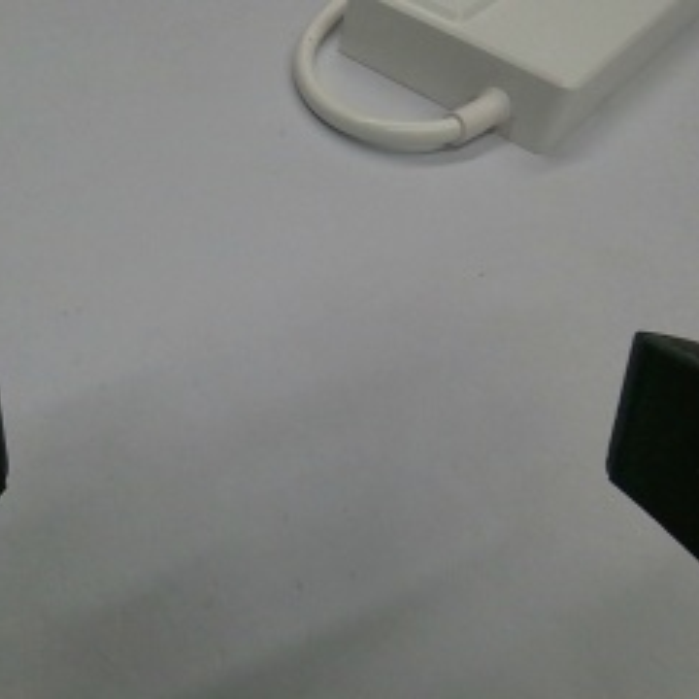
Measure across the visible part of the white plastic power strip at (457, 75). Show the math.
Physical size ≈ 11.5 cm
Opposite edges: (295, 75), (627, 75)
Size in pixels = 627 − 295 = 332 px
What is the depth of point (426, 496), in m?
0.138
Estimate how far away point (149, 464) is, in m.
0.140
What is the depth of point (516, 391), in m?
0.154
